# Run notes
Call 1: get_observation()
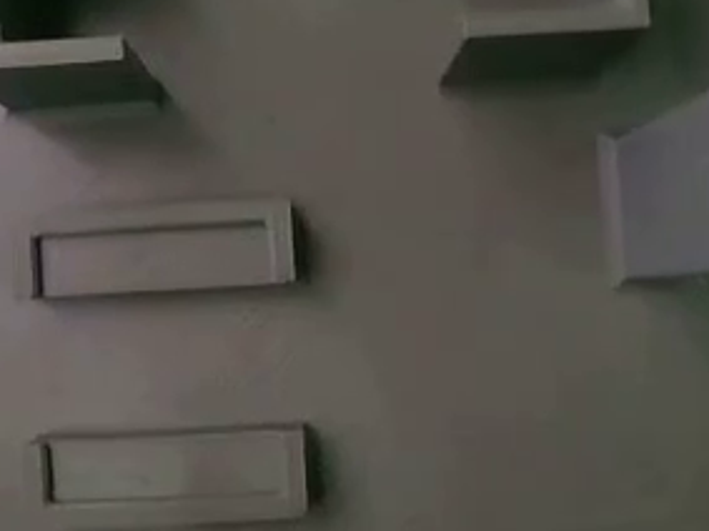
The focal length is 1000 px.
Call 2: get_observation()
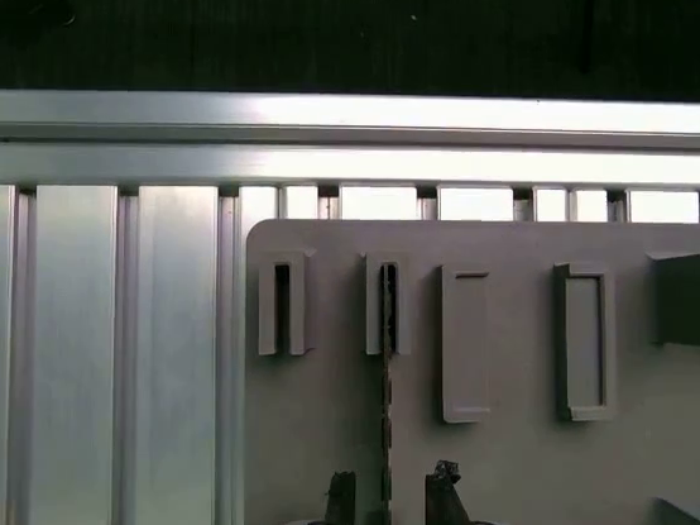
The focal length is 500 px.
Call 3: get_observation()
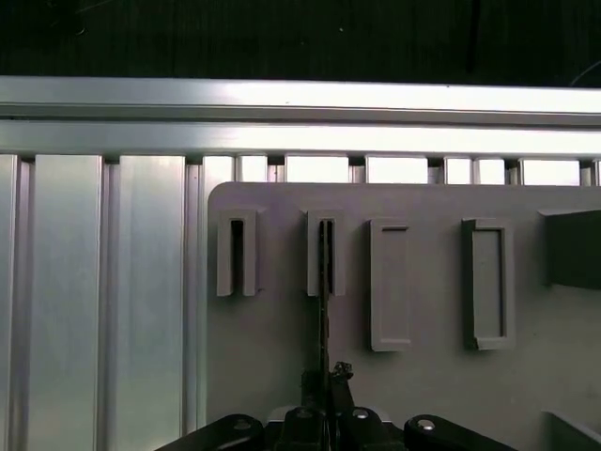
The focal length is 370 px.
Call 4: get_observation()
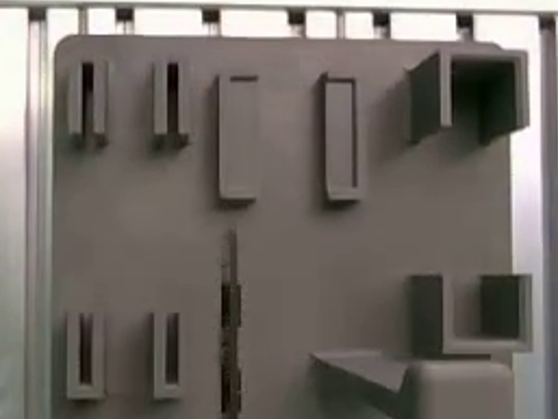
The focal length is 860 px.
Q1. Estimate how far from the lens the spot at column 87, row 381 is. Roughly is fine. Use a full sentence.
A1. The z-distance from the camera to the spot at column 87, row 381 is 35 centimetres.

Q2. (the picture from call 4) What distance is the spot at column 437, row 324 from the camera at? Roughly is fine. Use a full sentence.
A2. The depth of the spot at column 437, row 324 is 36 centimetres.

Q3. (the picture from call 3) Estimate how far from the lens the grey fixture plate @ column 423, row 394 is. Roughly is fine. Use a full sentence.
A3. The range from the camera to the grey fixture plate @ column 423, row 394 is 17 centimetres.

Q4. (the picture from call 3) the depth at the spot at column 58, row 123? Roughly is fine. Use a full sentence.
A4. The range from the camera to the spot at column 58, row 123 is 18 centimetres.

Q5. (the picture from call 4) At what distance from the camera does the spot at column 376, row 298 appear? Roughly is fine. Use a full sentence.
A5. The spot at column 376, row 298 lies at roughly 39 centimetres from the camera.

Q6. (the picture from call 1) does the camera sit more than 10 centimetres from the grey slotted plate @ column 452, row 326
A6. yep

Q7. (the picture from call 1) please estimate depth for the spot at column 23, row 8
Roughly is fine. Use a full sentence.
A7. From where the picture was taken, the spot at column 23, row 8 is about 20 centimetres away.

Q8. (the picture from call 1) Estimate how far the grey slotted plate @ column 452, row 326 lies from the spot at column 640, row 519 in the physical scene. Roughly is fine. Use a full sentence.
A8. The straight-line distance between the spot at column 640, row 519 and the grey slotted plate @ column 452, row 326 is 6 centimetres.

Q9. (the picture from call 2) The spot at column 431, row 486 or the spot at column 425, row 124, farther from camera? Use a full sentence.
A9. In terms of distance to the camera, between the spot at column 431, row 486 and the spot at column 425, row 124 the larger belongs to the spot at column 425, row 124.

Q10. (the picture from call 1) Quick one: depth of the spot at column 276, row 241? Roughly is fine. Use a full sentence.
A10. The spot at column 276, row 241 lies at roughly 20 centimetres from the camera.

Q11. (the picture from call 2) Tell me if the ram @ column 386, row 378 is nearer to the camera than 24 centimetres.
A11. yep

